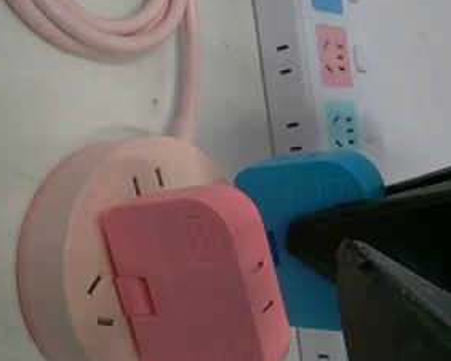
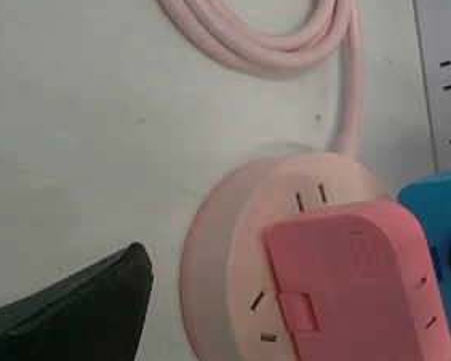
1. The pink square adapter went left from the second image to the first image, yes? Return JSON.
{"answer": "yes"}
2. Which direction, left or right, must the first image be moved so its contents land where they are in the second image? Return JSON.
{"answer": "right"}
